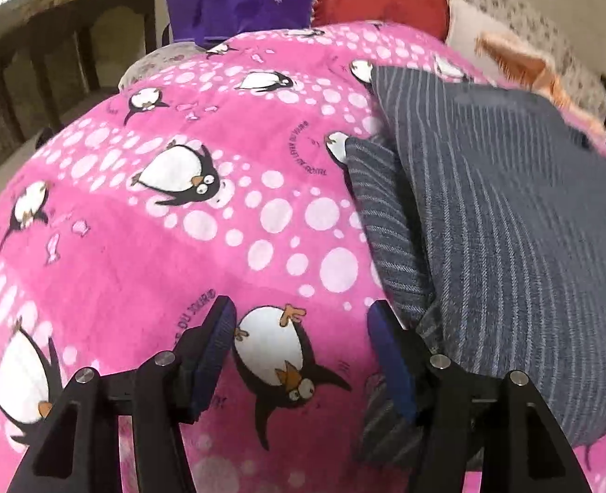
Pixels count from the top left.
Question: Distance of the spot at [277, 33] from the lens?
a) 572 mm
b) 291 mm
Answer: b

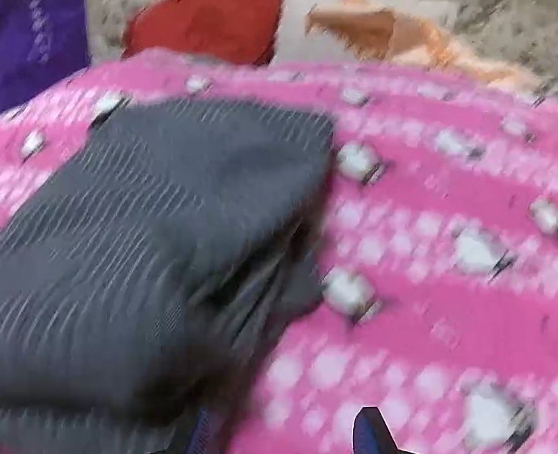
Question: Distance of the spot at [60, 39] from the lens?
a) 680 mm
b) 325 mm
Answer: a

